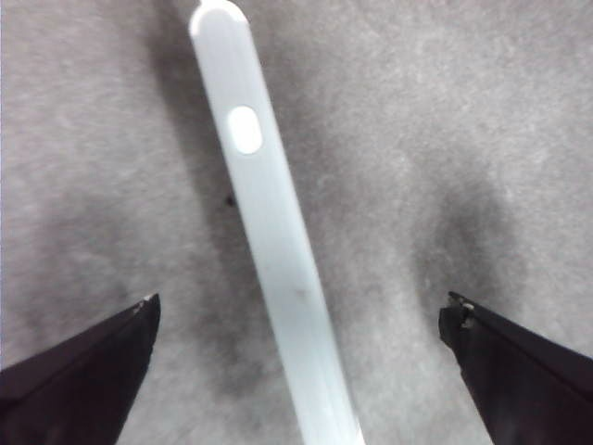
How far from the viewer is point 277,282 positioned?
15.0cm

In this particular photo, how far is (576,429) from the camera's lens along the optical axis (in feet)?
0.260

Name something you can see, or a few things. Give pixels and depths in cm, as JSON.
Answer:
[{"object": "brush", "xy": [268, 233], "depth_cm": 15.1}]

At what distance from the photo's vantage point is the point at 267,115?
14.8 cm

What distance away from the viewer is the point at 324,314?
5.92 inches

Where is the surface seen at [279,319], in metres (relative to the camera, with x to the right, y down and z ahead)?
(-0.008, 0.034, 0.148)

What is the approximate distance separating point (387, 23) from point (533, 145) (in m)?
0.073

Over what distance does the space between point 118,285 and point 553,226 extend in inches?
6.33

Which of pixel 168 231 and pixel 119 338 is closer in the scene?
pixel 119 338

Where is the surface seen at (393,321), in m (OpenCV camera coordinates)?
(0.032, 0.035, 0.152)

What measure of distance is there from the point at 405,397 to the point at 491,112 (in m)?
0.111

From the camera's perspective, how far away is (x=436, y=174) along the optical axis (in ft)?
0.522

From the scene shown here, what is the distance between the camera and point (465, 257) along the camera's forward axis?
0.156 metres

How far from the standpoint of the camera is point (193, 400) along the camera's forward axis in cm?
14.6

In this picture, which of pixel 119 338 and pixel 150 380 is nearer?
pixel 119 338

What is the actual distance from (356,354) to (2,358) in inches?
4.87

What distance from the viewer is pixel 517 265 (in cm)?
15.6

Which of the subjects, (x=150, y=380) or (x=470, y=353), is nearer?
(x=470, y=353)
